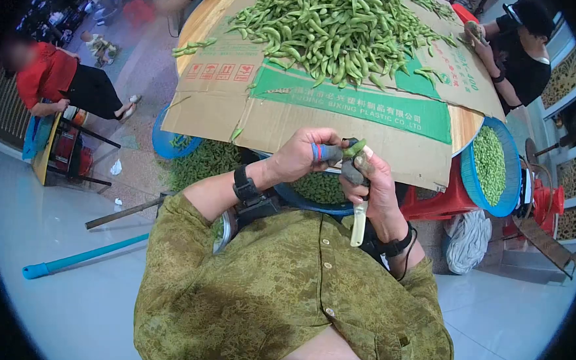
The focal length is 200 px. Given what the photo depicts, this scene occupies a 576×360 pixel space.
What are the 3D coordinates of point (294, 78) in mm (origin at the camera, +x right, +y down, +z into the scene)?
(15, -230, 419)

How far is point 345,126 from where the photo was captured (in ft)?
1.295

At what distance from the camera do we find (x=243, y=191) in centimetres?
31.6

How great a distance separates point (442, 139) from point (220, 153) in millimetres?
1084

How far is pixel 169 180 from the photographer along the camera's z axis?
1197mm

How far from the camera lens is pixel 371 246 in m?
0.339

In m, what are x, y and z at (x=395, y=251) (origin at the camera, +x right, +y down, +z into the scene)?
(0.192, 0.133, 0.312)

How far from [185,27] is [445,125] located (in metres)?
0.869

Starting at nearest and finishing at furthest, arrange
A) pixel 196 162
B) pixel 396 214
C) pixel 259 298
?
pixel 259 298 < pixel 396 214 < pixel 196 162

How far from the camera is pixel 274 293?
19.9 cm

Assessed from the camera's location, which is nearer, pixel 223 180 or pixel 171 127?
pixel 223 180

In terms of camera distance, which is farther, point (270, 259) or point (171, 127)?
point (171, 127)

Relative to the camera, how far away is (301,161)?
11.15 inches

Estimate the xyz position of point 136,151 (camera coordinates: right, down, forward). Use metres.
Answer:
(-1.216, -0.205, 1.265)

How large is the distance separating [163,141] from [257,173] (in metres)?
1.278

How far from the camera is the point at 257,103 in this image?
414mm

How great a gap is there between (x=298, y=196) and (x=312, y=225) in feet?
0.757

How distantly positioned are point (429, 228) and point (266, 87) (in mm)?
1192

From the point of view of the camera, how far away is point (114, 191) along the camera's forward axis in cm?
124.3

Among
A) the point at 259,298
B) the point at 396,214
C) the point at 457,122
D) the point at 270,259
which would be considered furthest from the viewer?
the point at 457,122

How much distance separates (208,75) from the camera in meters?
0.438

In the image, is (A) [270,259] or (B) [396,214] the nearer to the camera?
(A) [270,259]

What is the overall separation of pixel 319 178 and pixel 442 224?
0.923 meters
